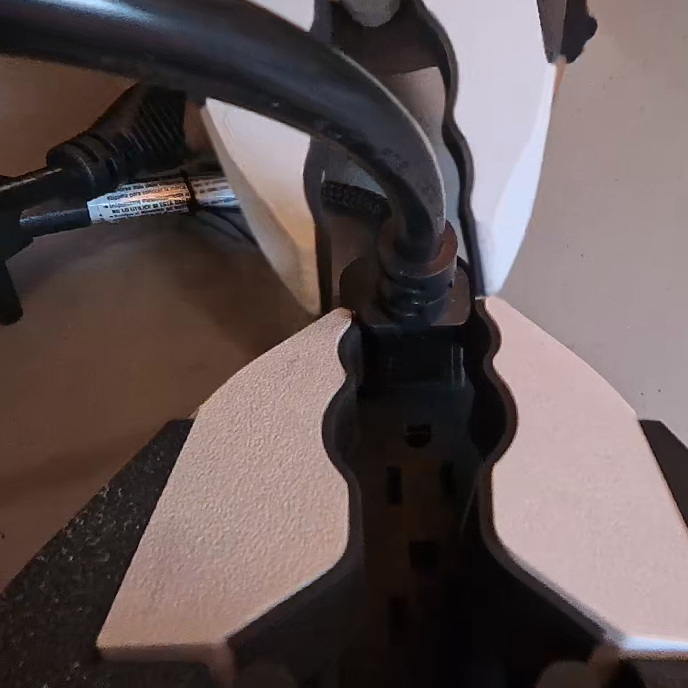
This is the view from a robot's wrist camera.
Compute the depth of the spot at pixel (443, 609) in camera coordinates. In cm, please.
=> Looks like 12.2 cm.
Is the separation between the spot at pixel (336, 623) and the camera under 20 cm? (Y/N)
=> Y
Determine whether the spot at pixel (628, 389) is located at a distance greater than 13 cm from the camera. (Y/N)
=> Y
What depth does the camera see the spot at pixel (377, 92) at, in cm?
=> 6.7 cm, roughly.
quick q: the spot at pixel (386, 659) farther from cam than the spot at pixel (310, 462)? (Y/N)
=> Y
